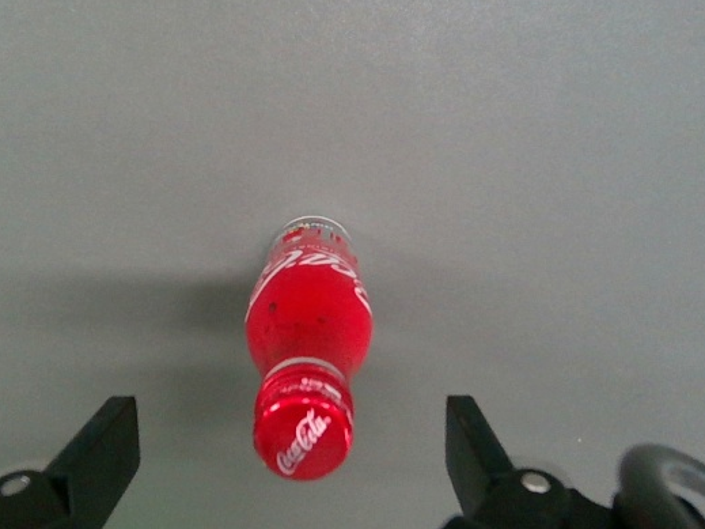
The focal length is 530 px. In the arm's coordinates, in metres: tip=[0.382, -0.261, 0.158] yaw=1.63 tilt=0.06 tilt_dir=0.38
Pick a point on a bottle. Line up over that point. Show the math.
Bottle: pixel (310, 314)
Spot straight below the gripper: (285, 406)
Gap right in the image ≈ 0.008 m
Gap up in the image ≈ 0.022 m
Image right, in the arm's axes = (cos(yaw), sin(yaw)) = (cos(1.63), sin(1.63)) = (-0.059, 0.998)
Image up, in the arm's axes = (-sin(yaw), cos(yaw)) = (-0.998, -0.059)
Move = gap right * image right + gap up * image up = 0.008 * (-0.059, 0.998) + 0.022 * (-0.998, -0.059) = (-0.022, 0.007) m
Target = tip + move = (0.382, -0.261) + (-0.022, 0.007) = (0.360, -0.254) m
Distance to move = sqrt((-0.022)^2 + 0.007^2) = 0.023 m
Lined up before moving (within 0.02 m)? 0.023 >= 0.02, so no
